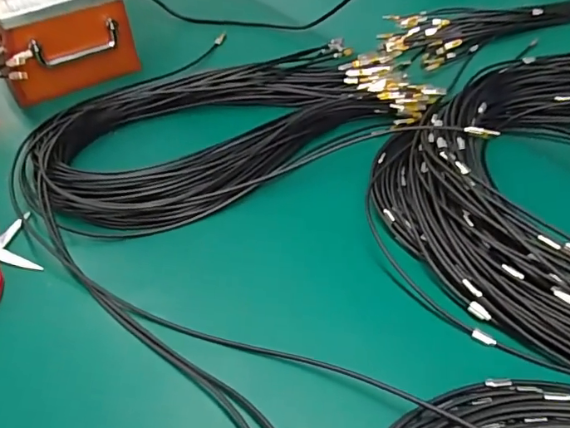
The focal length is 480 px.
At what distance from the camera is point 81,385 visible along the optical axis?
454 millimetres

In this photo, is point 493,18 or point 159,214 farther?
point 493,18

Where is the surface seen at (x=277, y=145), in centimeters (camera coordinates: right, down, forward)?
(-0.9, -7.5, 52.6)

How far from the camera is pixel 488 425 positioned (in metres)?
0.297

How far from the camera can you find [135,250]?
1.468 ft

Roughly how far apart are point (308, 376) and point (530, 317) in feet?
0.558

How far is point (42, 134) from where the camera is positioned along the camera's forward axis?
1.793 ft

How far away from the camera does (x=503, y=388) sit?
1.074ft

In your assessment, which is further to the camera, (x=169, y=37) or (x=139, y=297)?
(x=169, y=37)

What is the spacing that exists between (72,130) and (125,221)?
158 millimetres

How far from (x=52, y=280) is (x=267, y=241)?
0.686 feet

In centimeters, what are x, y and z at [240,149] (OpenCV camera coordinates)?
(-4.9, -7.1, 52.5)

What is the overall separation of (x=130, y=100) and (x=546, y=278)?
0.499 metres

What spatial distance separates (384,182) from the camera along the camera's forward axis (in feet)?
1.567

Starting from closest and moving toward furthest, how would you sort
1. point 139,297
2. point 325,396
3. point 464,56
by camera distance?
point 325,396
point 139,297
point 464,56

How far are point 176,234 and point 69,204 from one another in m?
0.109

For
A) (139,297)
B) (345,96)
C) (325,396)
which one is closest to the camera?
(325,396)

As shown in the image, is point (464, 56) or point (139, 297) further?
point (464, 56)

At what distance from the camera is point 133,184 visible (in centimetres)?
50.1

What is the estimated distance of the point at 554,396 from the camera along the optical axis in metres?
0.311

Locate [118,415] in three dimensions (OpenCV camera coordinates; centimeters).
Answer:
(-16.1, 19.4, 45.8)

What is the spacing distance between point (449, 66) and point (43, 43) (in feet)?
1.783

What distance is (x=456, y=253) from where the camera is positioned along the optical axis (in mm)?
393
